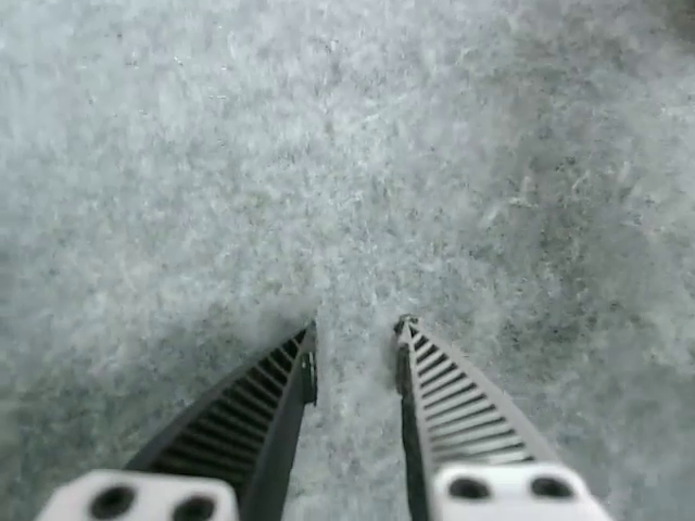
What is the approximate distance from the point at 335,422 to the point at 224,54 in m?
0.167

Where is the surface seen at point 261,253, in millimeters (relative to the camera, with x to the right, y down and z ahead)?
(-32, -2, 180)

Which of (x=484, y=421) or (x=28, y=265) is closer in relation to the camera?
(x=484, y=421)

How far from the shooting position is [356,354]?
166 millimetres

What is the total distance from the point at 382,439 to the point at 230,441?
0.254 ft

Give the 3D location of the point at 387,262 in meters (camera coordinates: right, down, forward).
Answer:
(0.015, 0.001, 0.181)

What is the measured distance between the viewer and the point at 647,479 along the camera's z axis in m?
0.152

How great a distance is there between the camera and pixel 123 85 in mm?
212

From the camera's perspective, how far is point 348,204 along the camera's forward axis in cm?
19.0

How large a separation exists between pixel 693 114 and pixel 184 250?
224 mm

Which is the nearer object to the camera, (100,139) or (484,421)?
(484,421)

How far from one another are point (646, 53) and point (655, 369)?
155 millimetres

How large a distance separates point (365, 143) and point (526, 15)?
0.114 metres

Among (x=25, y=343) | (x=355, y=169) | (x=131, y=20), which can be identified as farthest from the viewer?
(x=131, y=20)

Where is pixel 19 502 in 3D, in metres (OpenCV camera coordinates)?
(-0.097, 0.071, 0.144)

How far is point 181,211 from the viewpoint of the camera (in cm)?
18.6

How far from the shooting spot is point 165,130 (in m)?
0.202

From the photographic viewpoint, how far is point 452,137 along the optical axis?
8.15 inches

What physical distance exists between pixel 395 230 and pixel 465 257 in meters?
0.028

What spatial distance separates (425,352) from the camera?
0.387 ft

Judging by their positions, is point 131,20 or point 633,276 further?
point 131,20

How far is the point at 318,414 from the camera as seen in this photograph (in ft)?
0.517

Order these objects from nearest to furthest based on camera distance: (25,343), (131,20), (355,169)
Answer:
(25,343)
(355,169)
(131,20)
